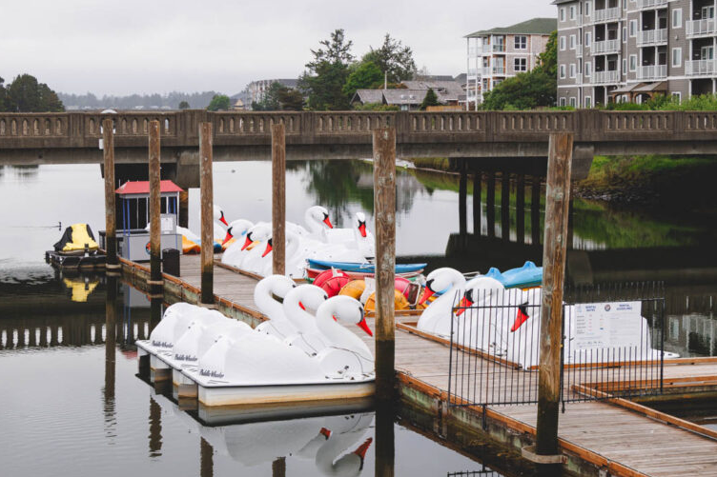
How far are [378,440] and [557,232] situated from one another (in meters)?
5.38

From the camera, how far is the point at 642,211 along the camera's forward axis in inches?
2323

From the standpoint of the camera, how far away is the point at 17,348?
26.8 meters

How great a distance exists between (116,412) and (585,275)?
2240 centimetres

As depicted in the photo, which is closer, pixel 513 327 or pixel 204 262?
pixel 513 327

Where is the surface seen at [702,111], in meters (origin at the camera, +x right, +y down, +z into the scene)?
(15.00, -5.54, 47.50)

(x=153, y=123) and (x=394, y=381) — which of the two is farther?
(x=153, y=123)

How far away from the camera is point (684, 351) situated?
1011 inches

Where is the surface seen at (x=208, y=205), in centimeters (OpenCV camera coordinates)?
(-395, -88, 2844)

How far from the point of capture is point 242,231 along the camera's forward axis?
39.1 m

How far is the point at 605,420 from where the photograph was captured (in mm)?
16850

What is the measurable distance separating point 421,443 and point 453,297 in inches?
207

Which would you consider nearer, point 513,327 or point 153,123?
point 513,327

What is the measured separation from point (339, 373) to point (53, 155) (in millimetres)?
23161

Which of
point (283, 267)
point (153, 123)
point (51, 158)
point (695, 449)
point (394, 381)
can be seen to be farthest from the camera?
point (51, 158)

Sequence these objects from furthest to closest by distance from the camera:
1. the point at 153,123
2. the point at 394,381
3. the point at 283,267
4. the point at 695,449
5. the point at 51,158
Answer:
the point at 51,158 > the point at 153,123 > the point at 283,267 > the point at 394,381 > the point at 695,449

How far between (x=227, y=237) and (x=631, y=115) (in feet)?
60.7

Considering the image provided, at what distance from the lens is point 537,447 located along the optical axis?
51.7 ft

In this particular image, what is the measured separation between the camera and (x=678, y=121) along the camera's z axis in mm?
46806

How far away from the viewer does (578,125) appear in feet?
148

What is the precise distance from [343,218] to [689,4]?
94.1 feet

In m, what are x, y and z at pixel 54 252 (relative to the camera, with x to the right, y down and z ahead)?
(-11.52, 0.54, 41.00)

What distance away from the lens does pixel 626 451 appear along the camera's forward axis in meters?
15.3
